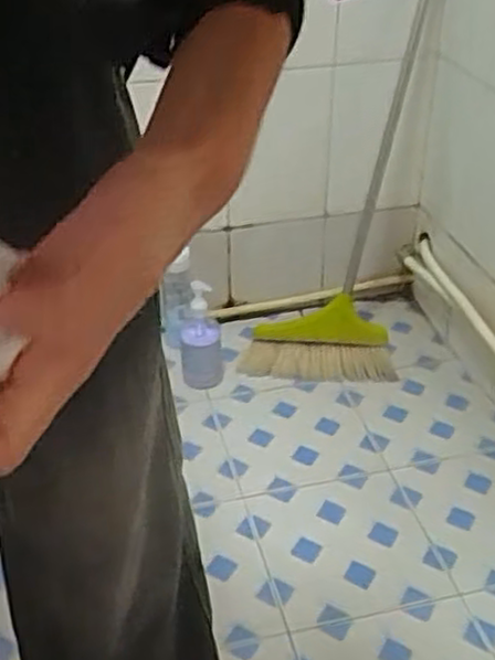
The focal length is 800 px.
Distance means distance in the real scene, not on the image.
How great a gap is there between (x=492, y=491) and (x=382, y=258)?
584 millimetres

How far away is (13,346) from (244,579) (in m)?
0.966

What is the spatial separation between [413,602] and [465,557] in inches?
4.46

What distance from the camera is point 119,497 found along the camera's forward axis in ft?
2.036

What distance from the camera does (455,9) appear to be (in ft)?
4.880

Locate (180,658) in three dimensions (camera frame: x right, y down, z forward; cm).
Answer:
(-6.9, 33.9, 81.8)

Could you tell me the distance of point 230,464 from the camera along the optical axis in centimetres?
135.7

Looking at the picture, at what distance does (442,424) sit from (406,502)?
22.5 centimetres

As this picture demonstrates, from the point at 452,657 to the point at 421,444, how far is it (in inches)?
16.01

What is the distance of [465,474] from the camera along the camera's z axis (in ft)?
4.380

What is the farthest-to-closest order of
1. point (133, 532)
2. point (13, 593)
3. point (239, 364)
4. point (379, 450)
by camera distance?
point (239, 364) > point (379, 450) > point (13, 593) > point (133, 532)

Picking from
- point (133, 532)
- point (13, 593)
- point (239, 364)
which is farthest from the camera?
point (239, 364)

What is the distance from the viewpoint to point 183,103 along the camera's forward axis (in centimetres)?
33.6

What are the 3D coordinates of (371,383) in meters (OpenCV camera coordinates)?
(0.238, 0.103, 1.530)

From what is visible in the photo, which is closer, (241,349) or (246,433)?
(246,433)

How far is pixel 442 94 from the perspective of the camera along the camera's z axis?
1567 millimetres

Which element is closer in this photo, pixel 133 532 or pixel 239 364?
pixel 133 532

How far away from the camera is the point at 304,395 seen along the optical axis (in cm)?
149.4

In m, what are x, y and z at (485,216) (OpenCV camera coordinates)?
(0.427, -0.203, 1.438)

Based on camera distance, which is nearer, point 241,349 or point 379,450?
point 379,450

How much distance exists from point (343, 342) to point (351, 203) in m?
0.270

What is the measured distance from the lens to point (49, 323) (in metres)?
0.251

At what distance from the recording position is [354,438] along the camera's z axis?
140.0 cm
